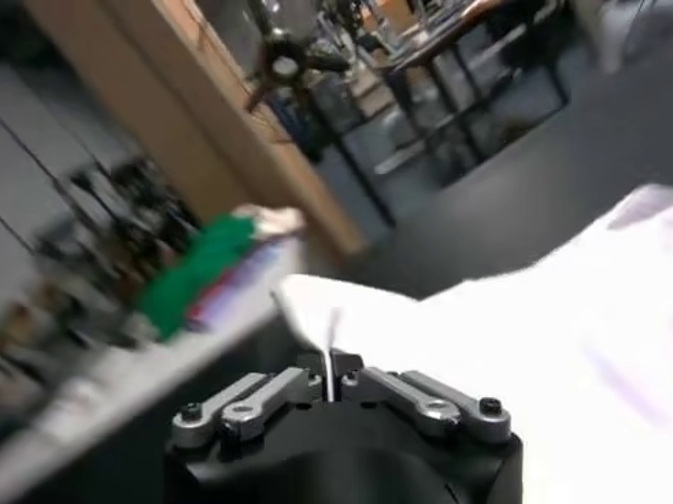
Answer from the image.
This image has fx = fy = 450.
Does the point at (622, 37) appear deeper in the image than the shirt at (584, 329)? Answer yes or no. yes
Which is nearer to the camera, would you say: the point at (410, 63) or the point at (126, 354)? the point at (126, 354)
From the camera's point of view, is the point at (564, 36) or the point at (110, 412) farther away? the point at (564, 36)
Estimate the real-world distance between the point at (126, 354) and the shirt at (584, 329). 0.85 m
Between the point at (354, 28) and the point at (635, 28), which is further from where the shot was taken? the point at (354, 28)
